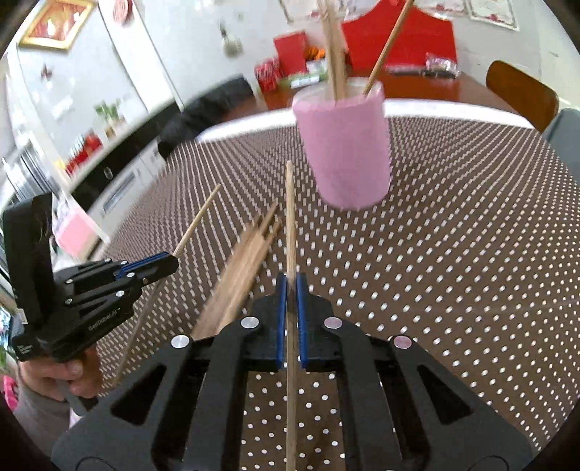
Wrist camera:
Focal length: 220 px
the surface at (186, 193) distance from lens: 347 millimetres.
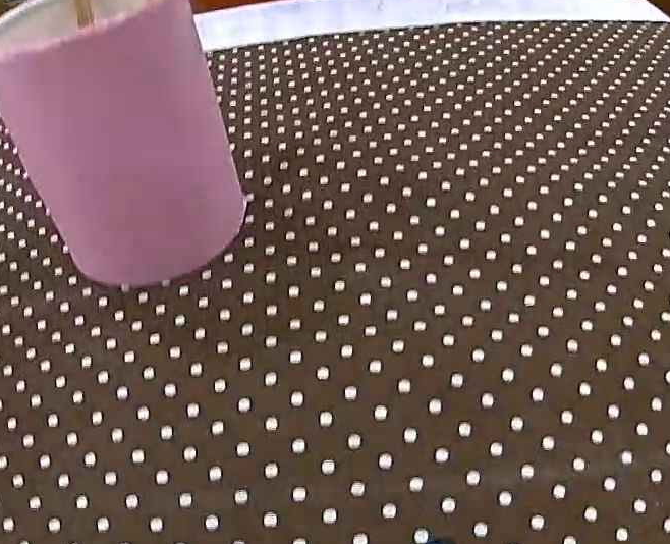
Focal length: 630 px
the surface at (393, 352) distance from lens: 209 millimetres.
